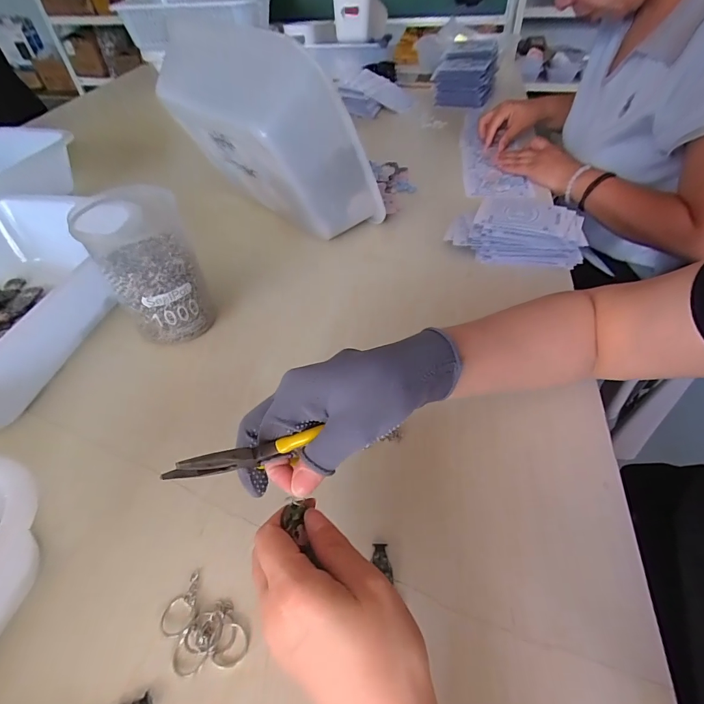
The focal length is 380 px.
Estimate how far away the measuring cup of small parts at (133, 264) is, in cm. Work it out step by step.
Endpoints: (114, 188), (171, 343)
Physical span ≈ 17.1 cm
Span in the image = √((171 - 114)² + (343 - 188)²) = 165 px
Distance from the camera = focal length · physical span / span in the image = 380 · 17.1 / 165 = 39.4 cm
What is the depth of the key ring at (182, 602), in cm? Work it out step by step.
Endpoints: (200, 573), (162, 633)
Physical span ≈ 4.9 cm
Span in the image = √((200 - 162)² + (633 - 573)²) = 71 px
Distance from the camera = focal length · physical span / span in the image = 380 · 4.9 / 71 = 26.2 cm
